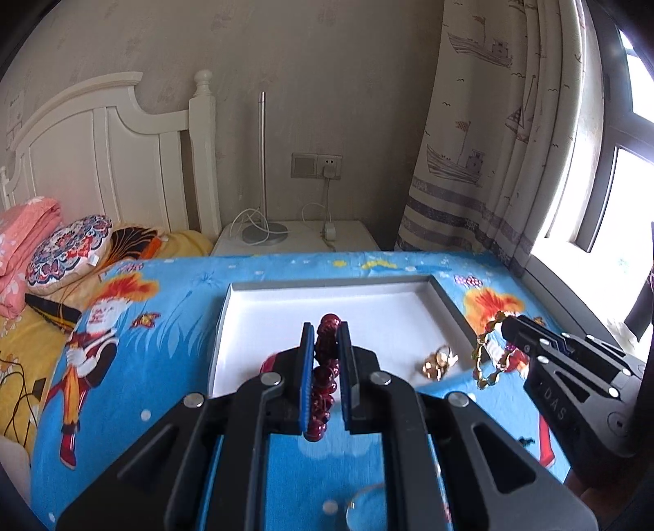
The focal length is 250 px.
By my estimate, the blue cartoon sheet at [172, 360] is 237 mm from the camera.
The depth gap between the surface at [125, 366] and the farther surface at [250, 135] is 522 mm.
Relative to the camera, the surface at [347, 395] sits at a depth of 71 mm.
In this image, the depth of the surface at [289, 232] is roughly 797 mm.
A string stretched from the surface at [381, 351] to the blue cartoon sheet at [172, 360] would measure 242 mm.
